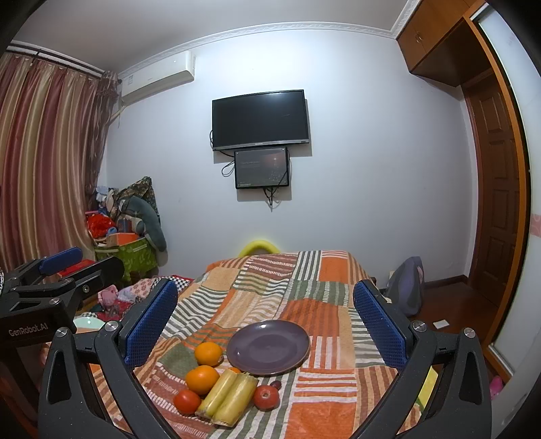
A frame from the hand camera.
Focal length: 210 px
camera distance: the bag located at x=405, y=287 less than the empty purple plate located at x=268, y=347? no
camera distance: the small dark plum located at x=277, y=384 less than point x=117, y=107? yes
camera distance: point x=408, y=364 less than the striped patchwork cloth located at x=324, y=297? yes
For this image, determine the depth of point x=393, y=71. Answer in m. The range from the camera to point x=393, y=71 is 1.209 m.
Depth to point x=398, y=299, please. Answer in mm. From where the picture was taken, point x=398, y=299 is about 1244 mm away.
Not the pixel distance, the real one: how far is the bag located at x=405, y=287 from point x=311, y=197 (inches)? The distance from the bag located at x=405, y=287 to point x=311, y=197 is 39.4 in.
